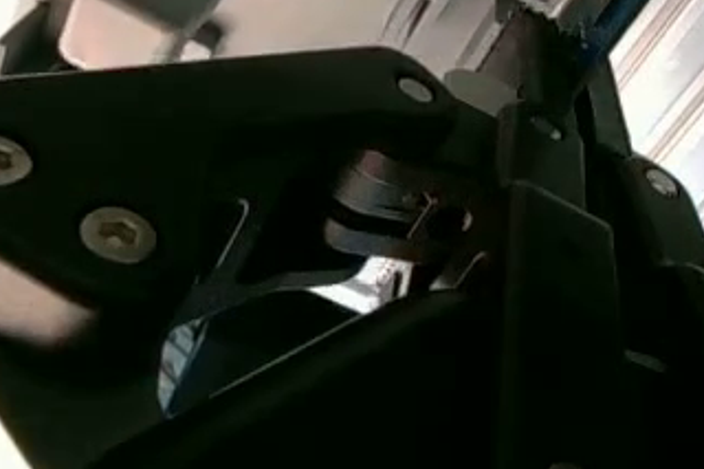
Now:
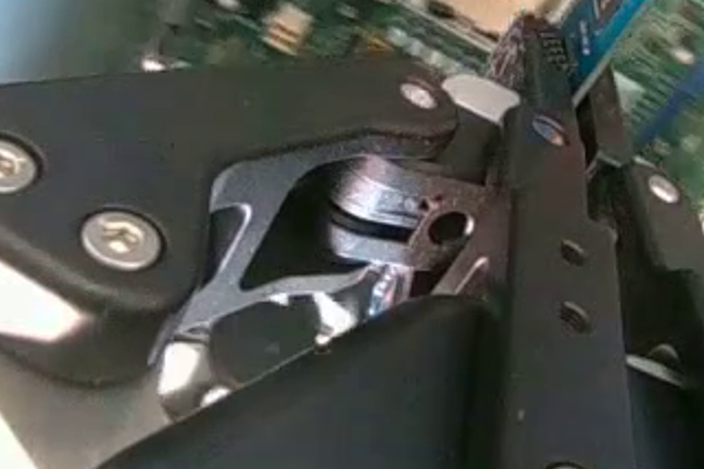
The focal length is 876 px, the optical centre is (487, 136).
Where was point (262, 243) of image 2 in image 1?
on the gripper
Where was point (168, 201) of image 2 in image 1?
on the gripper
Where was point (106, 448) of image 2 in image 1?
on the gripper
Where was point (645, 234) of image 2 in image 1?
on the gripper
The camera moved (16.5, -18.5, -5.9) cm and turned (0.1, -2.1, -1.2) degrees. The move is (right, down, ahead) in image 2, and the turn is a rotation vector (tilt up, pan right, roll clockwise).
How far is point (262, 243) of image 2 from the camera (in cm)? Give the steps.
Match in image 1: it moves with the camera, so can't triangulate
Estimated depth ≈ 10.8 cm
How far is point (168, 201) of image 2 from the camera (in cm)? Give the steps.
Match in image 1: it moves with the camera, so can't triangulate
Estimated depth ≈ 8.1 cm
